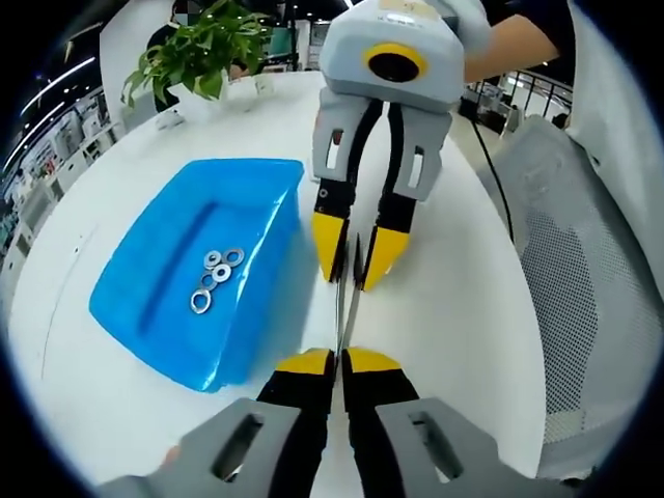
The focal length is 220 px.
**Quick one: depth of the point at column 160, row 331 in centimeters? A rough figure will do.**
about 11 cm

**Is the point at column 274, row 336 or the point at column 187, row 130 the nearer one?**
the point at column 274, row 336

**From the camera, how far is the point at column 483, row 122 in centimeters? A rough figure will do.**
about 346 cm

**How far apart, point to point, are the point at column 483, row 122 and the point at column 187, row 130 in centimeters? A rough figure will do.**
about 545 cm

